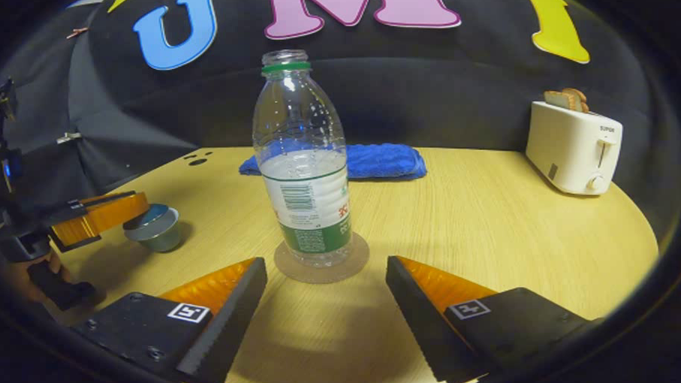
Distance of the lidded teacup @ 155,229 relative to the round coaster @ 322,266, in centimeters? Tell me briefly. Approximately 19.7 cm.
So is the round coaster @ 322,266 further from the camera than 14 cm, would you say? yes
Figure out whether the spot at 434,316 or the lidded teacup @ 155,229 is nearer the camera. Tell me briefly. The spot at 434,316 is nearer the lens.
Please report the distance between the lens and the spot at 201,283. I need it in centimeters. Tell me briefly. Maybe 10.3 cm.
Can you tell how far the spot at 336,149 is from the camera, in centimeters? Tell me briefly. The depth is 17.4 cm.
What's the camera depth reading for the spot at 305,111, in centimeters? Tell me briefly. 15.4 cm or so.
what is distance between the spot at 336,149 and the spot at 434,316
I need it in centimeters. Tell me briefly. 13.5 cm or so.
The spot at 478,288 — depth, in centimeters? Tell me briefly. Roughly 10.0 cm.
